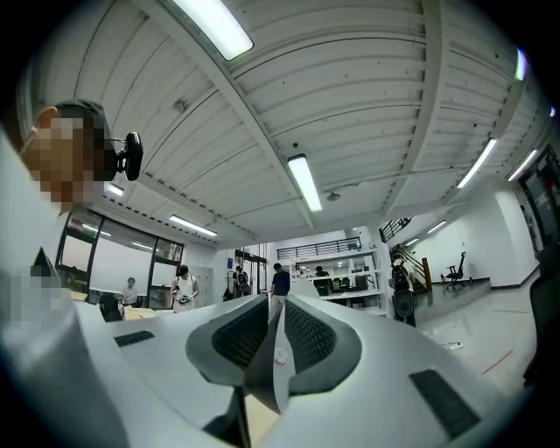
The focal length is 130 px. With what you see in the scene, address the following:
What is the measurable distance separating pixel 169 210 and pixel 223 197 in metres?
1.532

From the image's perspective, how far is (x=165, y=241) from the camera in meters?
3.796

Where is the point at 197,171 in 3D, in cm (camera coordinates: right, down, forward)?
(-121.7, -88.0, 176.5)

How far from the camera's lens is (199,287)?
3.849 m

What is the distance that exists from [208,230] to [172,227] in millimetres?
1784

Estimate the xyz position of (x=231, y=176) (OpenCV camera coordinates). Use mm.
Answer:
(-716, -835, 1949)

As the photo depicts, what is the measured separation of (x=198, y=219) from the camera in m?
3.135

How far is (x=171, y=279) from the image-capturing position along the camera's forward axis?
3.709m

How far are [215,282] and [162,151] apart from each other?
4.918m

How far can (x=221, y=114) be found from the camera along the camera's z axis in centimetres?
107.4

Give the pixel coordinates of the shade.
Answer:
(263,368)

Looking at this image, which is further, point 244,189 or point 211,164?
point 244,189

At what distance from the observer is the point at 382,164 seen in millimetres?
1667

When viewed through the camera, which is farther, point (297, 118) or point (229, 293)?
point (229, 293)

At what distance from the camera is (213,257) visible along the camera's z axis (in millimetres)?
5164

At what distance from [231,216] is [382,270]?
12.019ft

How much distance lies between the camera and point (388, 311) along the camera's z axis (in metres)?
1.869

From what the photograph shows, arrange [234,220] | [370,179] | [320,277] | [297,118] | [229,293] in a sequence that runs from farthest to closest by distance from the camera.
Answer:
[229,293] → [234,220] → [320,277] → [370,179] → [297,118]
